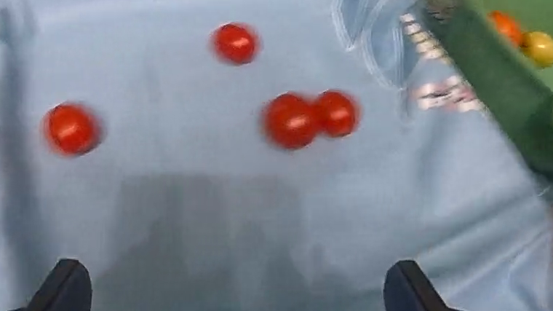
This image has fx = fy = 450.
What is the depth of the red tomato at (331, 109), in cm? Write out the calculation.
Physical span ≈ 2.8 cm
Edges: (319, 97), (353, 131)
Span in pixels = sqrt((353 - 319)^2 + (131 - 97)^2) = 48 px
Depth = focal length * physical span / span in pixels = 450 * 2.8 / 48 = 26.2 cm
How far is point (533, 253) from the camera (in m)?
0.210
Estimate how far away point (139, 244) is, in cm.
20.8
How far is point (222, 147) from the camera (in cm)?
25.1
